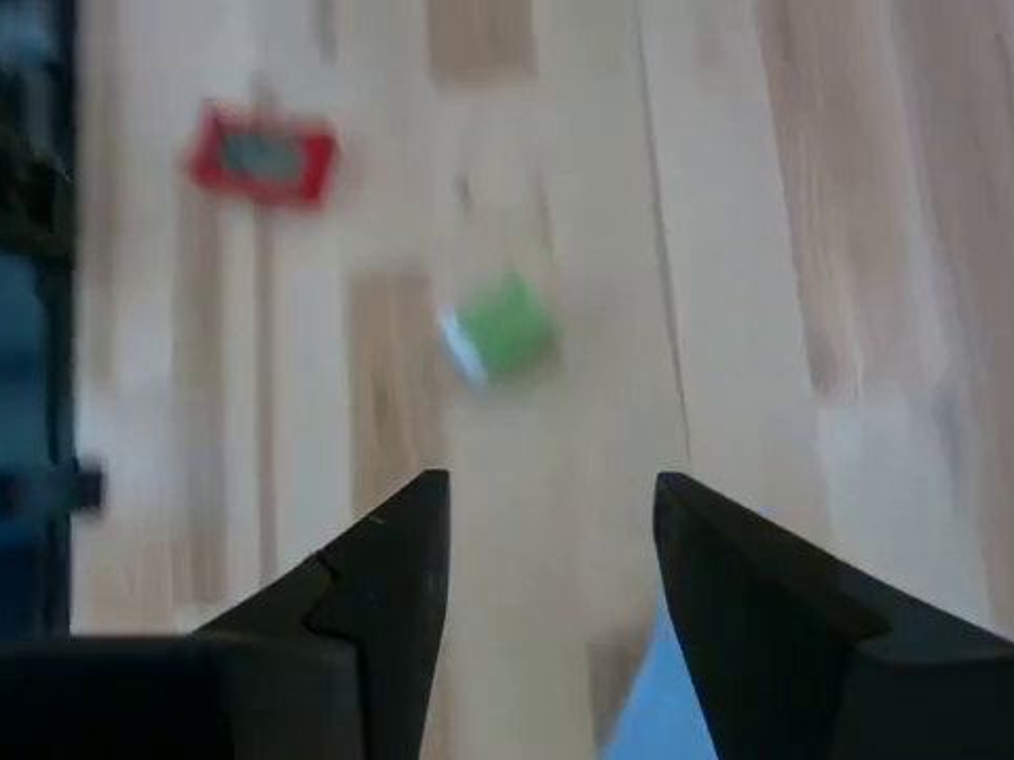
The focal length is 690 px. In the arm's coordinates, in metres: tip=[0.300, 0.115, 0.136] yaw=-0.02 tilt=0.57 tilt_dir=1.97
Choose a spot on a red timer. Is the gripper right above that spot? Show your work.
Red timer: at (260, 159)
Spot straight below the gripper: (623, 499)
Offset right in the image ~ -0.150 m
Offset up in the image ~ 0.146 m
Image right, in the arm's axes = (cos(yaw), sin(yaw)) = (cos(-0.02), sin(-0.02)) = (1.000, -0.020)
Image up, in the arm's axes = (-sin(yaw), cos(yaw)) = (0.020, 1.000)
Move = offset right * image right + offset up * image up = -0.150 * (1.000, -0.020) + 0.146 * (0.020, 1.000) = (-0.147, 0.149) m
New position = tip + move = (0.300, 0.115) + (-0.147, 0.149) = (0.153, 0.264) m
Length of the move = sqrt((-0.147)**2 + 0.149**2) = 0.209 m
Lined up (within 0.02 m)? 0.209 >= 0.02, so no
